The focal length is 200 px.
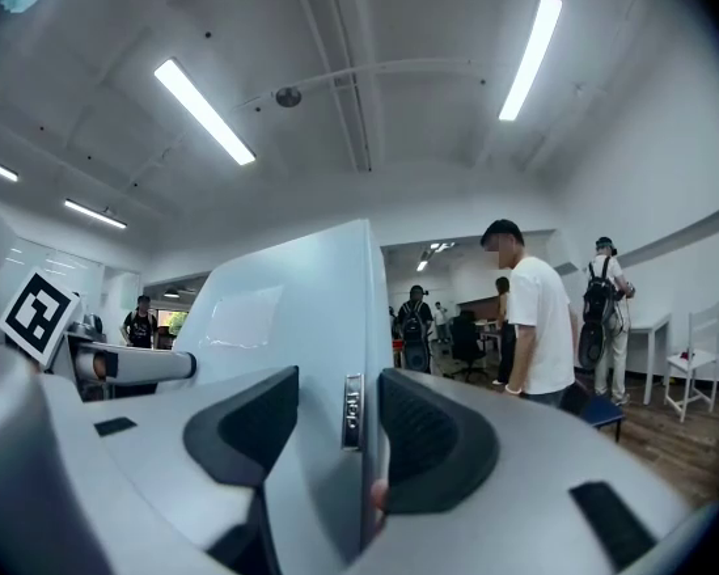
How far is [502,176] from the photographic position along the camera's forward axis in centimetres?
249.4

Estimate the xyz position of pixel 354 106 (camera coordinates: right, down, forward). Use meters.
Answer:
(-0.016, -2.072, 1.743)

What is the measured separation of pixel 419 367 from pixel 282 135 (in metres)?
3.715

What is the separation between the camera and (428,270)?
19.200 feet

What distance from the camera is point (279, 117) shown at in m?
1.799

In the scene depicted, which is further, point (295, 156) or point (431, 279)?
point (431, 279)

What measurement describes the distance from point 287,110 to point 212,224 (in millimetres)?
2433

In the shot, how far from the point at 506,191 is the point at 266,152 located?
3.662 meters

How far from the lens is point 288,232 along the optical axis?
274.0cm

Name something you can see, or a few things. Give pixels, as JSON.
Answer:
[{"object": "folder", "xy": [300, 316]}]

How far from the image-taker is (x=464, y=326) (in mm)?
3682

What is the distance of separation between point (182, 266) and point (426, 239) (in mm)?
4292

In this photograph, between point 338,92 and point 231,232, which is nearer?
point 338,92

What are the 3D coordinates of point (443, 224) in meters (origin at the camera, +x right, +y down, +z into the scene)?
(1.150, -0.835, 2.508)

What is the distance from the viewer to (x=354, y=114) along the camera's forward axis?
185.5cm

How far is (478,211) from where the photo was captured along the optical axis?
97.33 inches

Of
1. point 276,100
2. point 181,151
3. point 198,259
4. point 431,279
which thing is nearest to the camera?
point 276,100

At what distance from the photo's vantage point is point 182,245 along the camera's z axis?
298.7 cm
